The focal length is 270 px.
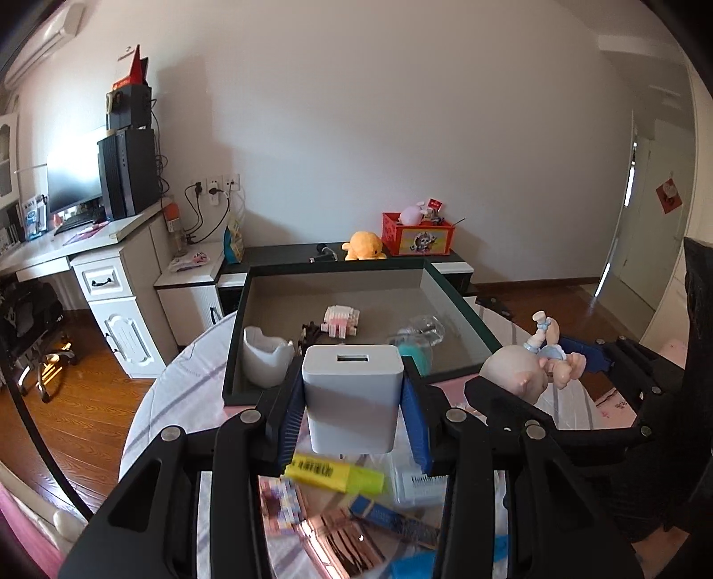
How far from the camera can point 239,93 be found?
0.956 meters

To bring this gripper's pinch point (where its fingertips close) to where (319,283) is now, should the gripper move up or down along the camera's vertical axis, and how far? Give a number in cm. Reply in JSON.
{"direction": "up", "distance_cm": 4.9}

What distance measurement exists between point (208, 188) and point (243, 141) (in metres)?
0.290

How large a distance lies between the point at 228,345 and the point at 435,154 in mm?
1421

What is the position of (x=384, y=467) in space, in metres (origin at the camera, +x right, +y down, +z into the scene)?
(0.031, 0.154, 0.205)

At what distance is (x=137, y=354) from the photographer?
0.939 metres

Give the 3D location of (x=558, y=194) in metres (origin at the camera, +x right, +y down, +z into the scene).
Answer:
(1.606, -0.760, 1.562)

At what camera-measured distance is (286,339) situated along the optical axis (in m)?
0.337

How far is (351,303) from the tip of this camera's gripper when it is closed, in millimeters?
285

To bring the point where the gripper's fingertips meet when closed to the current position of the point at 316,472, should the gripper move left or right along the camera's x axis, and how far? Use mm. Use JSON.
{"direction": "left", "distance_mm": 27}

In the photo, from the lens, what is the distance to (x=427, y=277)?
431 mm

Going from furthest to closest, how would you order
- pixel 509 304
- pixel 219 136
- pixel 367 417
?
pixel 509 304 → pixel 219 136 → pixel 367 417

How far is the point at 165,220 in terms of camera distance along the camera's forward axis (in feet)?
3.449

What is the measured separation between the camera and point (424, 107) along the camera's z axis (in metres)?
1.158

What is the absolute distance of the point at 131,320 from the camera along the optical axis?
0.851 meters

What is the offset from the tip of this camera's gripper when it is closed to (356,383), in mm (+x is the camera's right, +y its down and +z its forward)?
(3, -1, -31)

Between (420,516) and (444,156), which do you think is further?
(444,156)

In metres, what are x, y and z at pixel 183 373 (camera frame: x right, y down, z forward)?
(-0.200, 0.096, 0.276)

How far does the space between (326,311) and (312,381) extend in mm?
259

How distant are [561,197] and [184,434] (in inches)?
95.54

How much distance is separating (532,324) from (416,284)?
1.578 metres

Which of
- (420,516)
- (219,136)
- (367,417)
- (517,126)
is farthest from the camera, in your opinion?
(517,126)

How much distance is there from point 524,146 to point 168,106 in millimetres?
2080

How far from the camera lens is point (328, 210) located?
4.464 ft

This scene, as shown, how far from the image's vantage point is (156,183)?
985mm

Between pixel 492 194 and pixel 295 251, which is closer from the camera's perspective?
pixel 295 251
